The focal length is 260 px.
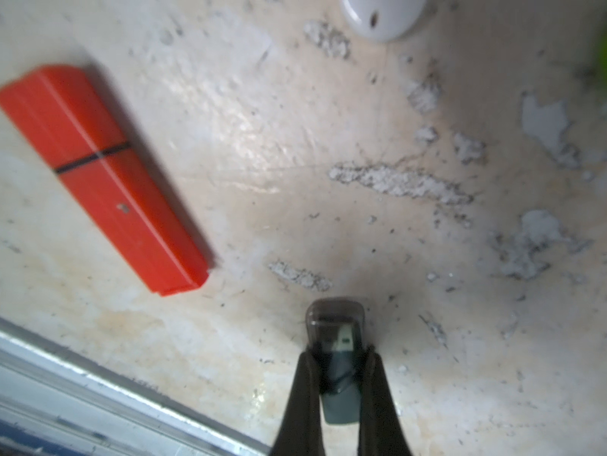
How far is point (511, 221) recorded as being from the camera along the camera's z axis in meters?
0.063

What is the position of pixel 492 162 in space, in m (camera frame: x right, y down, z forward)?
(0.046, -0.015, 0.057)

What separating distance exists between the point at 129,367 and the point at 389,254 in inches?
4.27

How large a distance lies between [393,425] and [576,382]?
9.2 centimetres

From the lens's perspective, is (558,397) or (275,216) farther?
(558,397)

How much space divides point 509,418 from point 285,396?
0.324ft

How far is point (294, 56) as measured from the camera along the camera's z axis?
0.174 ft

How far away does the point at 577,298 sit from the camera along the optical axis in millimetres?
71

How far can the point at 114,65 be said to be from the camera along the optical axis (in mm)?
59

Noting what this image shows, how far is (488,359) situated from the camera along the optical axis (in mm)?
88

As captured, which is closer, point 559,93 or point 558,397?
point 559,93

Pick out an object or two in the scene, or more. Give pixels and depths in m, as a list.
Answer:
- grey flash drive (335, 321): 0.081 m

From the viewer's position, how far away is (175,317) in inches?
3.68

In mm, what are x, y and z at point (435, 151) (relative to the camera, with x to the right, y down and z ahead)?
(32, -17, 57)

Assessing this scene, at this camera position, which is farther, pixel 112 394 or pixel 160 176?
pixel 112 394

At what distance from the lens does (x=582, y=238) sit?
0.062 meters

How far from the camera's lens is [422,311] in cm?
8.0
